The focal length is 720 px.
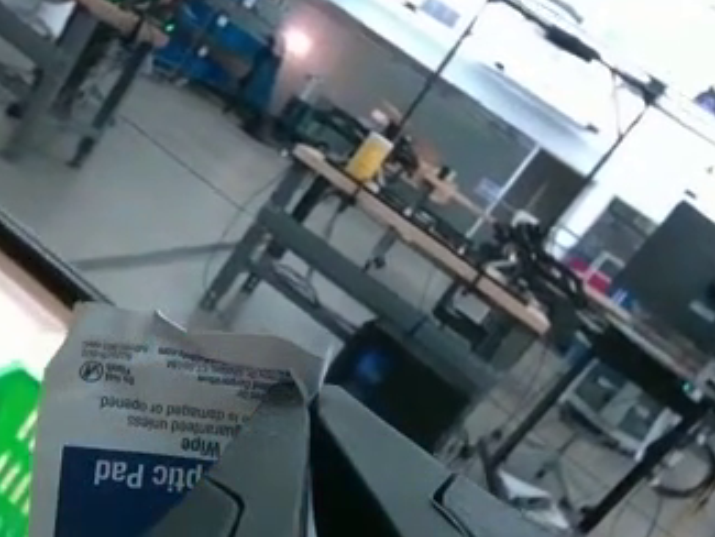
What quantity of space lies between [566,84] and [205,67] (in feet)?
7.345

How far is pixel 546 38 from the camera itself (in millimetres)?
4088

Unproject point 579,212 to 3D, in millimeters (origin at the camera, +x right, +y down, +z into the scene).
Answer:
(1196, -303, 4141)

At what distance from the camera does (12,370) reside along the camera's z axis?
285mm

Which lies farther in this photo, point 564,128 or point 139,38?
point 564,128

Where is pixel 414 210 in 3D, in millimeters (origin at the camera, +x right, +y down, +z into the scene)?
(226, -241, 3066)

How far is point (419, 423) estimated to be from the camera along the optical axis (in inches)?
104.83

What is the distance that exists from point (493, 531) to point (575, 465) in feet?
12.681

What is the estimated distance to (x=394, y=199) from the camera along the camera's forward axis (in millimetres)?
3121

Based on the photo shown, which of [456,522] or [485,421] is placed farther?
[485,421]

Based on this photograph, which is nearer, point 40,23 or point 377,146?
point 377,146

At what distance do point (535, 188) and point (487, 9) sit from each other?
1.015m

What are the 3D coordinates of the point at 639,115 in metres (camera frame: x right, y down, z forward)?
(1.462, -0.801, 4.040)

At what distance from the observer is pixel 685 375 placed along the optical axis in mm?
2951

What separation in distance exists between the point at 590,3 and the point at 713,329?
1978 millimetres

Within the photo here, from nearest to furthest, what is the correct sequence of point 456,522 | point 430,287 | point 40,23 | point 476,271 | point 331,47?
point 456,522 → point 476,271 → point 40,23 → point 430,287 → point 331,47

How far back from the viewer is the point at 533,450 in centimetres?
365.0

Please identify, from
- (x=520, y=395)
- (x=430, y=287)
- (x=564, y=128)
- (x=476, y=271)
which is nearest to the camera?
(x=476, y=271)

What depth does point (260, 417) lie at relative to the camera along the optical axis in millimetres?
90

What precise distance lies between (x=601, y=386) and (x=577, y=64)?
175.4 cm

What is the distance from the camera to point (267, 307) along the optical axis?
3.406 m

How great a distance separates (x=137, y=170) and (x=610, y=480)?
3.098 m

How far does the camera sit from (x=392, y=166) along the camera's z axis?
3.366m
